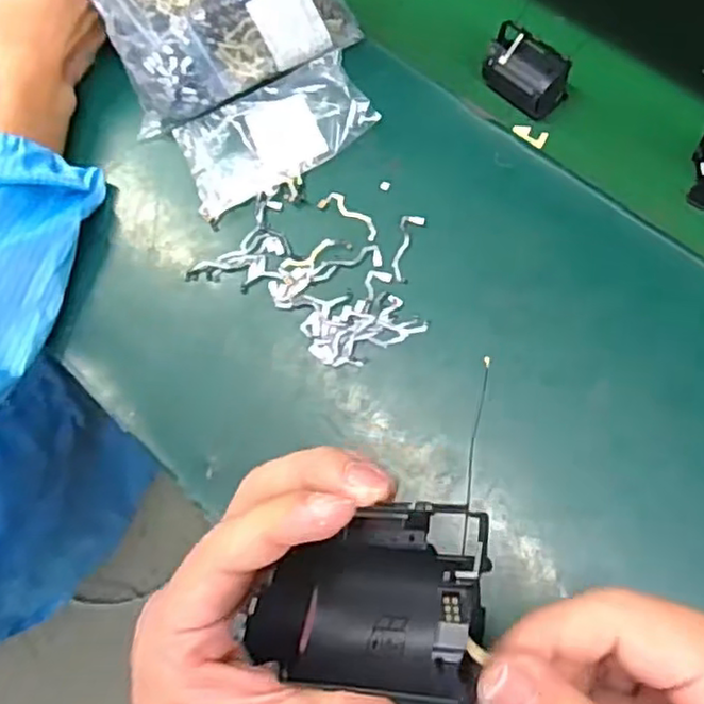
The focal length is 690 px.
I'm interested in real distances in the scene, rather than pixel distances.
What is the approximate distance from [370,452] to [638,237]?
23.7cm

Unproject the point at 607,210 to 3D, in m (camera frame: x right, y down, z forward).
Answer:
(0.189, -0.105, 0.478)

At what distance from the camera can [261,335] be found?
0.507 m

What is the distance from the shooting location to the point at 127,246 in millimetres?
560

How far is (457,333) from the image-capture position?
483 millimetres

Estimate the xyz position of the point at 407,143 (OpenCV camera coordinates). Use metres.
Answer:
(0.045, -0.165, 0.530)

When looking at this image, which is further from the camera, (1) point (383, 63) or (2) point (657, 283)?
(1) point (383, 63)

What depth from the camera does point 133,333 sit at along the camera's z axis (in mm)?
537

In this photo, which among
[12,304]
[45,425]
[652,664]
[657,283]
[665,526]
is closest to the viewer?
[652,664]

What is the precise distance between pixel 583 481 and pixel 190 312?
0.966ft

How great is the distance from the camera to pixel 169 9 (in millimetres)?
514

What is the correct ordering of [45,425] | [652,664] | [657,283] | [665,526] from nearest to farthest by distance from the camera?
[652,664] → [665,526] → [657,283] → [45,425]

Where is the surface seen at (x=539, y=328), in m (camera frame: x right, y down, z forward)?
(0.133, -0.018, 0.475)

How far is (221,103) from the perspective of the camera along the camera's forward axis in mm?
567

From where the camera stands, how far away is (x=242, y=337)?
20.07 inches

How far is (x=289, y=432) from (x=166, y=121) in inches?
10.99

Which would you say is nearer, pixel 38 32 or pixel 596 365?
pixel 596 365

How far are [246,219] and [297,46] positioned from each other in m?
0.149

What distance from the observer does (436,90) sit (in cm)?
54.0

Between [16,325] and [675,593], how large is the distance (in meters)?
0.449

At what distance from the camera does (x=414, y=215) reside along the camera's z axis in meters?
0.513

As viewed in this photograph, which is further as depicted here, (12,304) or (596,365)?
(12,304)

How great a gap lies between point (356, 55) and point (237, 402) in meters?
0.298
